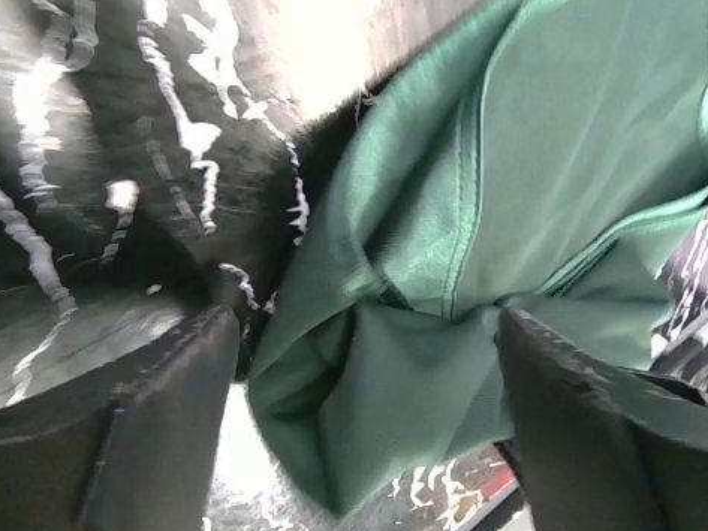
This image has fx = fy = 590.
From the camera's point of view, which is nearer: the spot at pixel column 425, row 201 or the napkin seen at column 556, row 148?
the spot at pixel column 425, row 201
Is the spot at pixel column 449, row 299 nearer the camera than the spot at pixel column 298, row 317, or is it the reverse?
the spot at pixel column 298, row 317
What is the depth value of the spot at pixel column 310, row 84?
approximately 14.3 centimeters
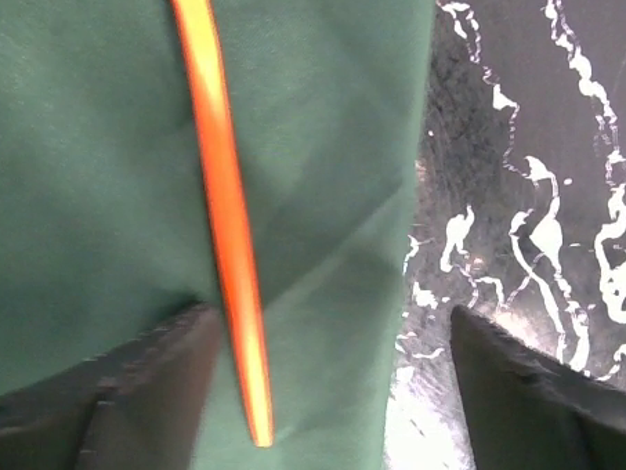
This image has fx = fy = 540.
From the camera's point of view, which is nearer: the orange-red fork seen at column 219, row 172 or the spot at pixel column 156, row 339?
the spot at pixel column 156, row 339
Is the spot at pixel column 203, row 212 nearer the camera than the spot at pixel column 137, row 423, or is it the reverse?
the spot at pixel column 137, row 423
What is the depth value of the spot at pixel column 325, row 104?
approximately 14.7 centimeters
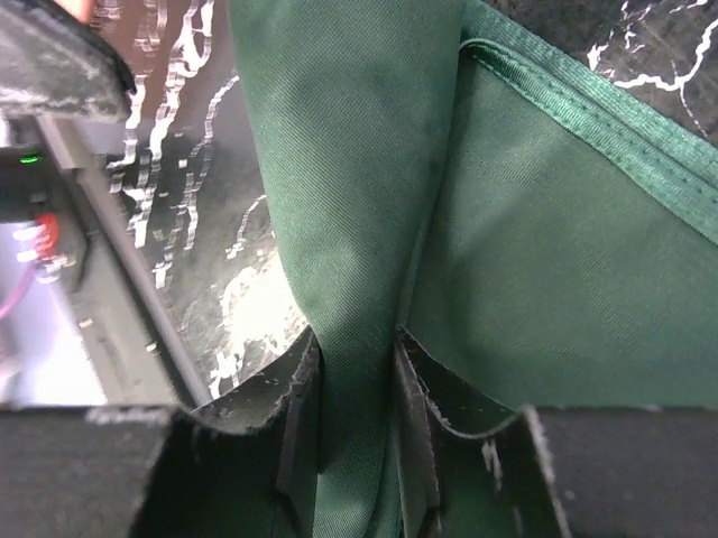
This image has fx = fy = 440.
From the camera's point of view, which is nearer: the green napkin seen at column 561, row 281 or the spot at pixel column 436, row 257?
the green napkin seen at column 561, row 281
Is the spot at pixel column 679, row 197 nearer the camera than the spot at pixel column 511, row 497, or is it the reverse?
the spot at pixel column 511, row 497
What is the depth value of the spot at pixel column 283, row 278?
approximately 19.2 centimeters
